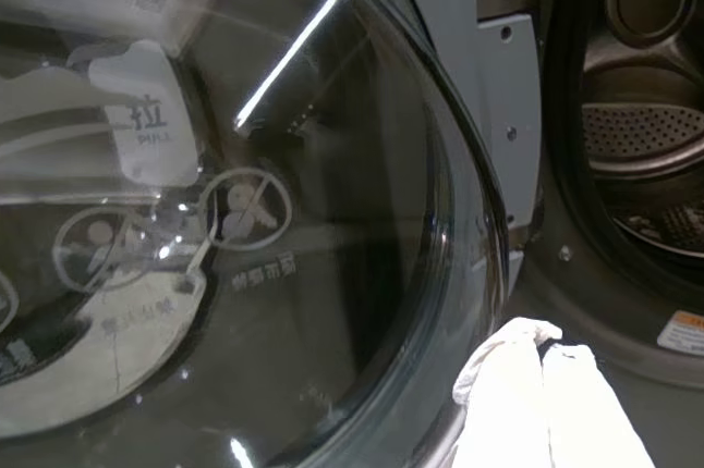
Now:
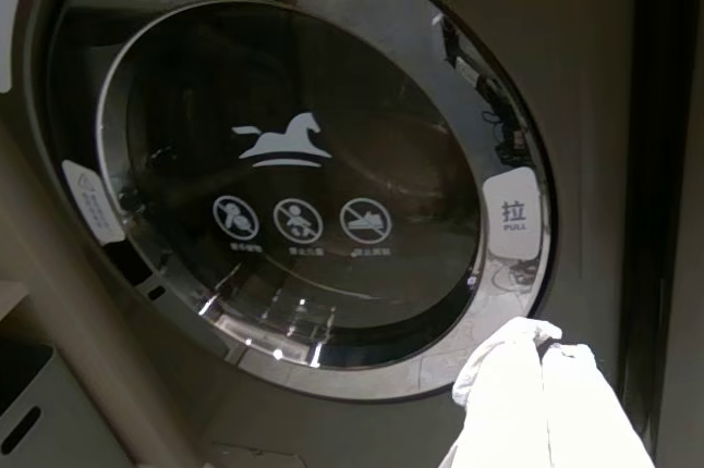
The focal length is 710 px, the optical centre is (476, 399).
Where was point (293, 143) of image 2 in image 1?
out of view
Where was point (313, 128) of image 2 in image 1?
out of view
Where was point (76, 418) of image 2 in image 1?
out of view
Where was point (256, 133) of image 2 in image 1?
out of view
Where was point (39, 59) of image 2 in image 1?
out of view
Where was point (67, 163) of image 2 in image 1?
out of view
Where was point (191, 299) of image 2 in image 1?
out of view
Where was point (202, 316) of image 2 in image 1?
out of view
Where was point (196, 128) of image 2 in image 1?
out of view
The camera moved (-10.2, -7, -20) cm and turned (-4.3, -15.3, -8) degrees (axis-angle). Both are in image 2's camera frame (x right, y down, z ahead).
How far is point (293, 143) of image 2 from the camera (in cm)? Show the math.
Match in image 1: out of view, so can't triangulate
Depth by eye ≈ 68.5 cm
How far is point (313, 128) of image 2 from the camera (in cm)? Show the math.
Match in image 1: out of view, so can't triangulate
Depth by eye ≈ 67.0 cm
